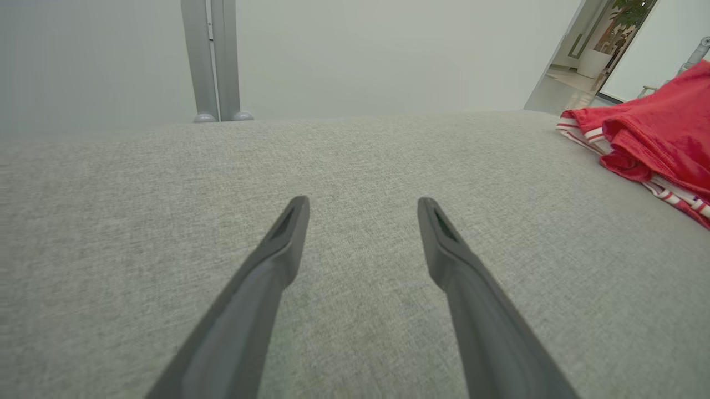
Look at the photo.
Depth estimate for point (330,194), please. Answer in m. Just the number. 0.168
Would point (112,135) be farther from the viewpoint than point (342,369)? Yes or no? yes
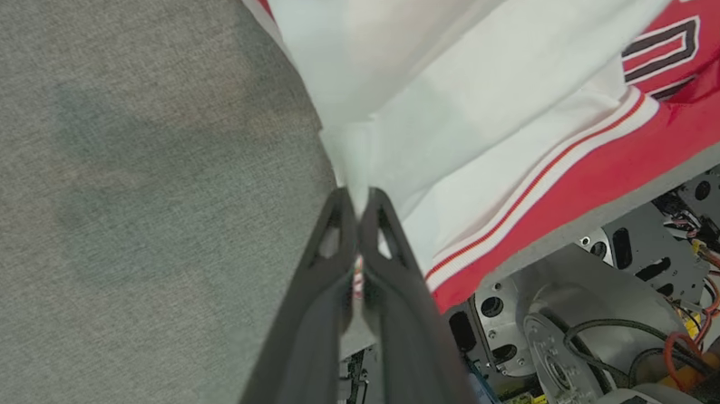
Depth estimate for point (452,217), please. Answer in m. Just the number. 0.208
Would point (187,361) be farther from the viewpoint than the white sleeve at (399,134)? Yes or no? yes
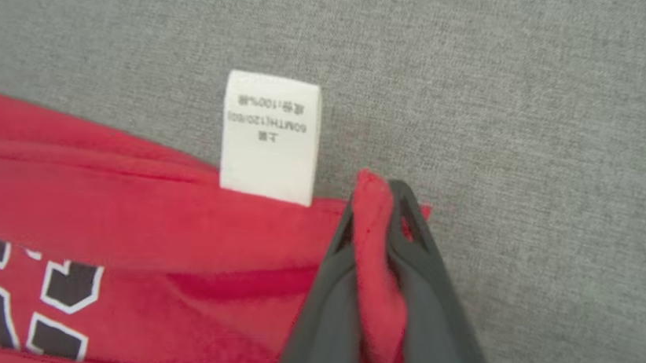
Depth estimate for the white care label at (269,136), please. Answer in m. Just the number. 0.104
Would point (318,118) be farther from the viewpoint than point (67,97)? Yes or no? no
